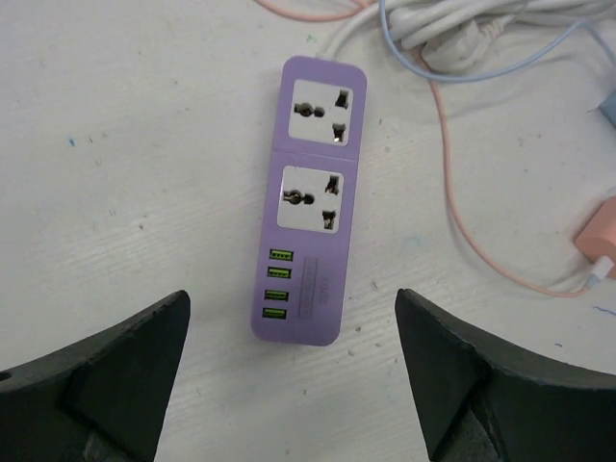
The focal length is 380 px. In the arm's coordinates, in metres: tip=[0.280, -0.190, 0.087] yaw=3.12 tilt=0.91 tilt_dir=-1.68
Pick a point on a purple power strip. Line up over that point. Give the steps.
Purple power strip: pixel (298, 302)
Going straight down, the gripper lands at: (286, 286)
Gap right in the image ≈ 0.006 m
Gap up in the image ≈ -0.009 m
Image right, in the arm's axes = (cos(yaw), sin(yaw)) = (cos(3.12), sin(3.12)) = (-1.000, 0.022)
Image up, in the arm's axes = (-sin(yaw), cos(yaw)) = (-0.022, -1.000)
Move = gap right × image right + gap up × image up = 0.006 × (-1.000, 0.022) + (-0.009) × (-0.022, -1.000) = (-0.006, 0.009) m
Target = tip + move = (0.280, -0.190) + (-0.006, 0.009) = (0.274, -0.181) m
Length of the move = √((-0.006)² + 0.009²) = 0.011 m
Already lined up (within 0.02 m)? 0.011 < 0.02, so yes
